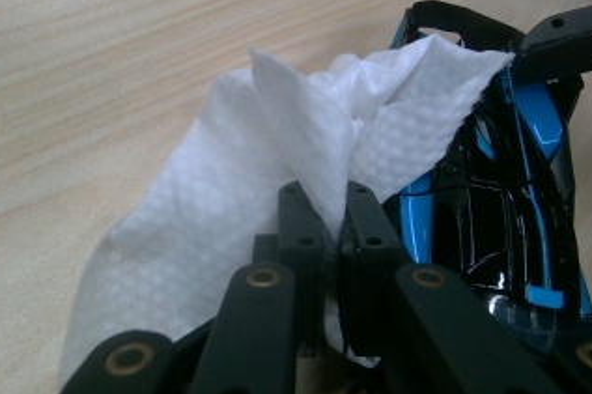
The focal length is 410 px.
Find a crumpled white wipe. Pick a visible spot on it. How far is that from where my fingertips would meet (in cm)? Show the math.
Where the fingertips would meet: pixel (318, 215), depth ≈ 11.4 cm
Crumpled white wipe: pixel (262, 168), depth ≈ 9.8 cm
Ahead = object depth - fingertip depth = 9.8 - 11.4 = -1.6 cm
Right of the fingertips ≈ -1.5 cm
Down from the fingertips ≈ -1.2 cm
Straight-line distance = √(ahead² + right² + down²) = √((-1.6)² + (-1.5)² + (-1.2)²) = 2.5 cm
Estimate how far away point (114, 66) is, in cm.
11.6
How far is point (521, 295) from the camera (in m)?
0.093
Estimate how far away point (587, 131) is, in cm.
18.1
